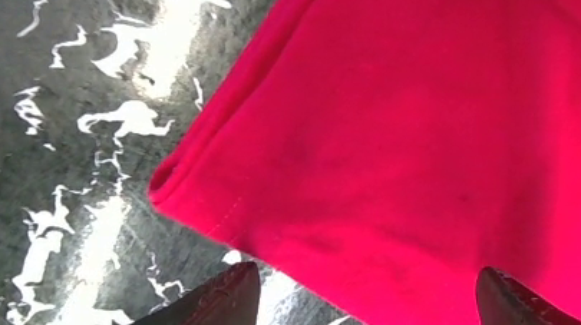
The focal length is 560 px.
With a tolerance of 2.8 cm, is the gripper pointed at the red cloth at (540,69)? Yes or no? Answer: No
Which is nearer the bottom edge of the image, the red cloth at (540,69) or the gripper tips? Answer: The gripper tips
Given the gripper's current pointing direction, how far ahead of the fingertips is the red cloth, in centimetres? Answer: 1.7 cm
